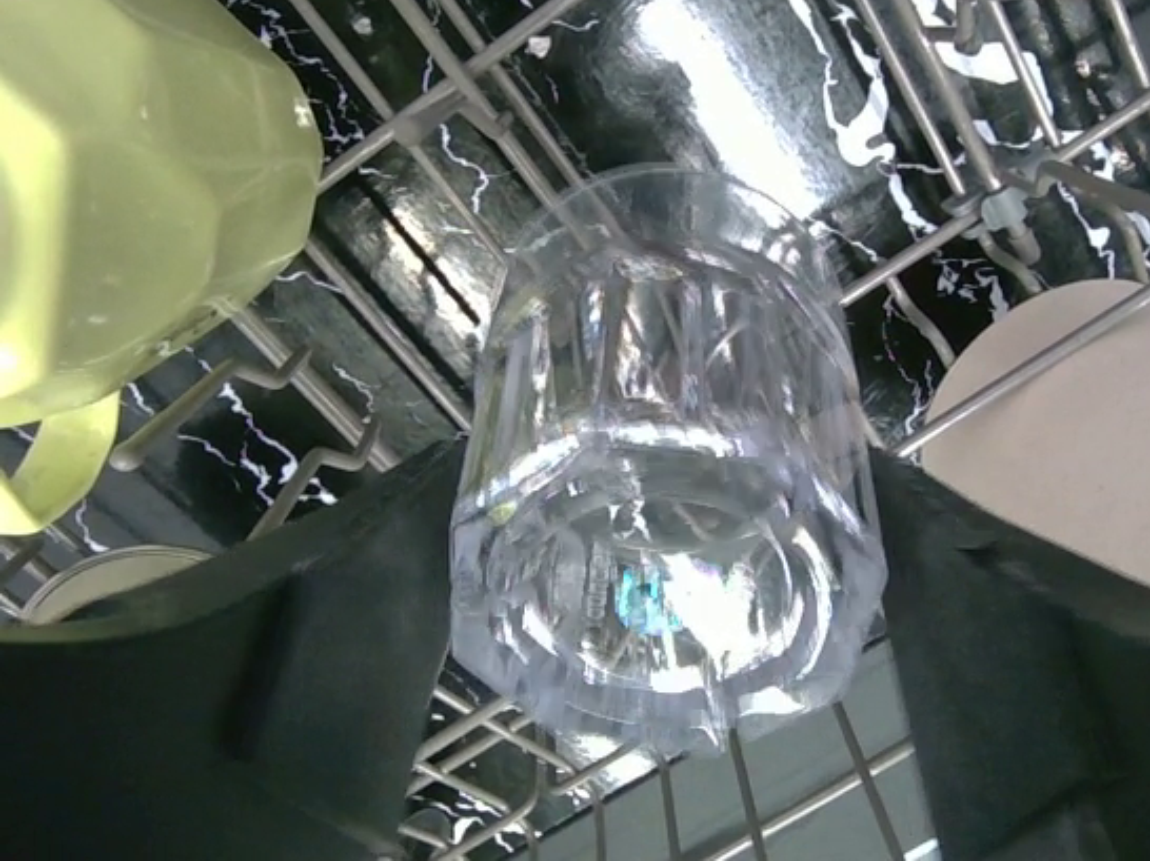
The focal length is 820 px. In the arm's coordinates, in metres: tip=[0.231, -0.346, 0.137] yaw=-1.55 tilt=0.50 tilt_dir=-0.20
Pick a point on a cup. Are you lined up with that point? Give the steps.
Cup: pixel (670, 561)
Spot straight below the gripper: (666, 470)
Offset right in the image: about -0.002 m
Offset up in the image: about -0.001 m
Image right, in the arm's axes = (cos(yaw), sin(yaw)) = (cos(-1.55), sin(-1.55)) = (0.021, -1.000)
Image up, in the arm's axes = (-sin(yaw), cos(yaw)) = (1.000, 0.021)
Move = offset right * image right + offset up * image up = -0.002 * (0.021, -1.000) + (-0.001) * (1.000, 0.021) = (-0.001, 0.002) m
New position = tip + move = (0.231, -0.346) + (-0.001, 0.002) = (0.230, -0.344) m
Distance to move = sqrt((-0.001)^2 + 0.002^2) = 0.002 m
Lined up (within 0.02 m)? 0.002 < 0.02, so yes
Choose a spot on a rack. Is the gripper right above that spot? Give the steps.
Rack: pixel (990, 196)
Spot straight below the gripper: (666, 470)
Offset right in the image: about 0.097 m
Offset up in the image: about 0.035 m
Image right, in the arm's axes = (cos(yaw), sin(yaw)) = (cos(-1.55), sin(-1.55)) = (0.021, -1.000)
Image up, in the arm's axes = (-sin(yaw), cos(yaw)) = (1.000, 0.021)
Move = offset right * image right + offset up * image up = 0.097 * (0.021, -1.000) + 0.035 * (1.000, 0.021) = (0.037, -0.096) m
New position = tip + move = (0.231, -0.346) + (0.037, -0.096) = (0.268, -0.442) m
Distance to move = sqrt(0.037^2 + (-0.096)^2) = 0.103 m
Lined up (within 0.02 m)? 0.103 >= 0.02, so no
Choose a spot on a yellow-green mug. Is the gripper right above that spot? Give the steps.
Yellow-green mug: pixel (161, 146)
Spot straight below the gripper: (666, 470)
Offset right in the image: about -0.075 m
Offset up in the image: about 0.058 m
Image right, in the arm's axes = (cos(yaw), sin(yaw)) = (cos(-1.55), sin(-1.55)) = (0.021, -1.000)
Image up, in the arm's axes = (-sin(yaw), cos(yaw)) = (1.000, 0.021)
Move = offset right * image right + offset up * image up = -0.075 * (0.021, -1.000) + 0.058 * (1.000, 0.021) = (0.056, 0.076) m
New position = tip + move = (0.231, -0.346) + (0.056, 0.076) = (0.287, -0.270) m
Distance to move = sqrt(0.056^2 + 0.076^2) = 0.094 m
Lined up (within 0.02 m)? 0.094 >= 0.02, so no
